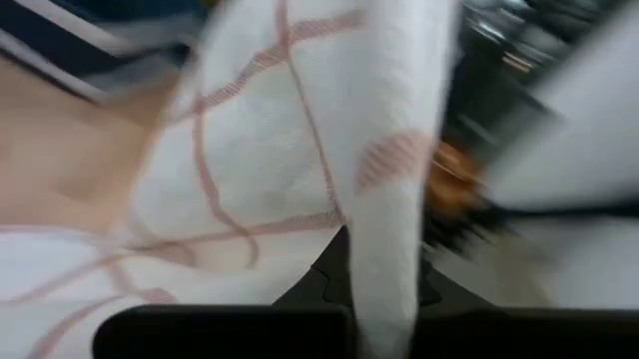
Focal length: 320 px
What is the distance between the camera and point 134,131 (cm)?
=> 47.3 centimeters.
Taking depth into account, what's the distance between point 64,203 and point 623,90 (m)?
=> 1.933 meters.
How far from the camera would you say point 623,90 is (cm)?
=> 138.0 centimeters.
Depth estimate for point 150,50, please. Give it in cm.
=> 47.3 centimeters.
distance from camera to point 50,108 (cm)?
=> 41.8 centimeters.
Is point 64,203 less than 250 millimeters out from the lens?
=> No.
